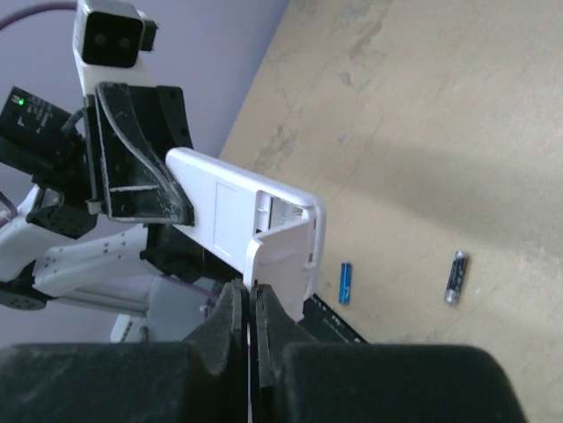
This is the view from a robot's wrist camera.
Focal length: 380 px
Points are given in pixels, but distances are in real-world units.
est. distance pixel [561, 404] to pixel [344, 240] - 23.5cm
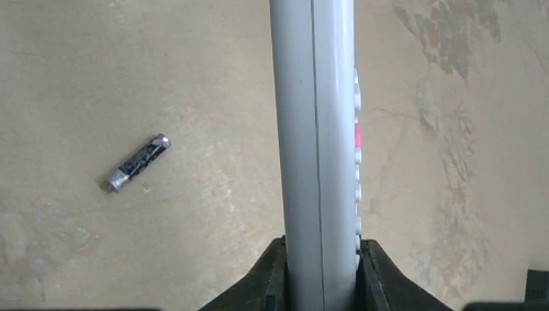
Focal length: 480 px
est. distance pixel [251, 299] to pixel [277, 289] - 0.7cm
